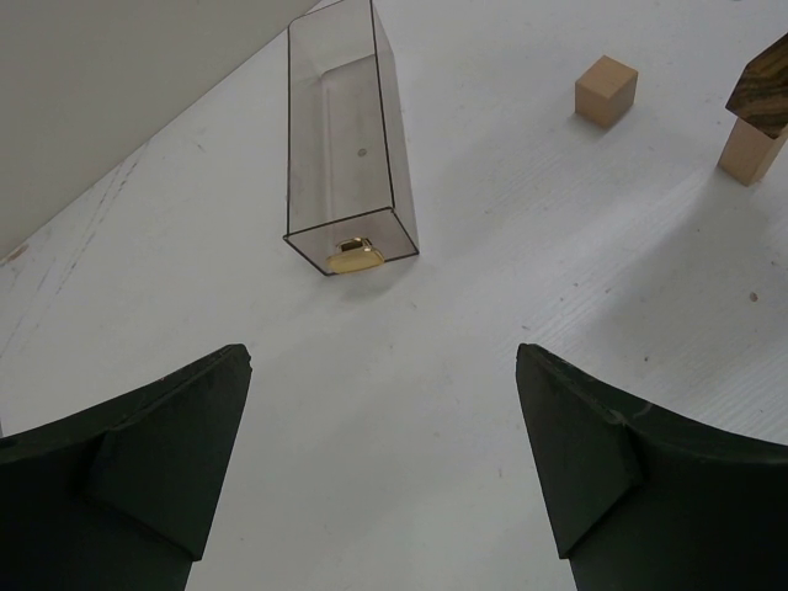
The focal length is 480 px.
Q1. What lateral correction lines the TCP up with the tan block at pixel (747, 156)? (in inches)
A1. 8.6 inches to the right

Q2. the depth at the tan block at pixel (747, 156)? (in inches)
A2. 11.3 inches

